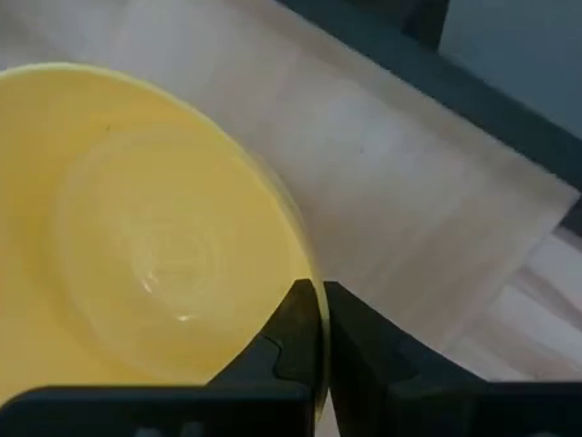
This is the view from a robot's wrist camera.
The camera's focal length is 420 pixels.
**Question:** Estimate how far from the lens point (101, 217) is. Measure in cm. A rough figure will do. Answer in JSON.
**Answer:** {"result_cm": 15}

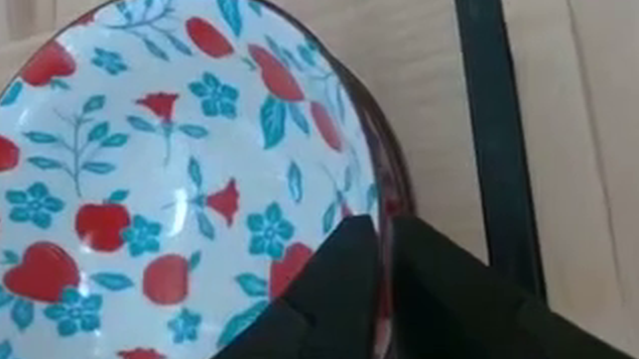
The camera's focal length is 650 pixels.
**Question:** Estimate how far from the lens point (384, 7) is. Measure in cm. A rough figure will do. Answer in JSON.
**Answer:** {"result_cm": 22}

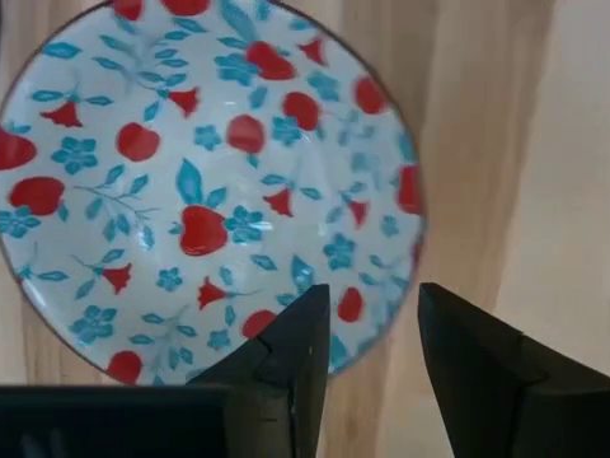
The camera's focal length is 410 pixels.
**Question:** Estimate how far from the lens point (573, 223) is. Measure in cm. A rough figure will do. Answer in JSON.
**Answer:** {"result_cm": 16}

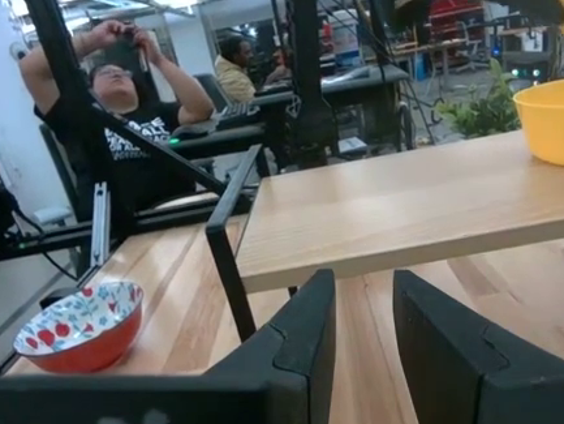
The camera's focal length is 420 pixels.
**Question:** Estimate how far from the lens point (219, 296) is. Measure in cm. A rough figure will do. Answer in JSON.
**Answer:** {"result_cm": 53}

